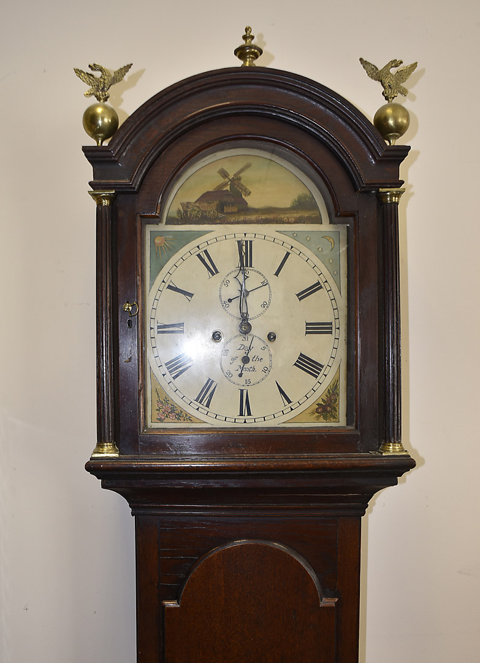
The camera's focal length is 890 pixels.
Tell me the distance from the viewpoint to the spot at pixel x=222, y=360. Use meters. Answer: 1.42 m.
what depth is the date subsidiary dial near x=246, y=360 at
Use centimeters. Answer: 142 cm.
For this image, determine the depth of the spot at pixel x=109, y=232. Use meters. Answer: 1.39 m.
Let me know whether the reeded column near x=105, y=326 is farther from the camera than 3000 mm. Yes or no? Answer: No.
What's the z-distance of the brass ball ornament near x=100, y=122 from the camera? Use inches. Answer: 55 in.
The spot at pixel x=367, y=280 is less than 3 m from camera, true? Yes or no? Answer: Yes.
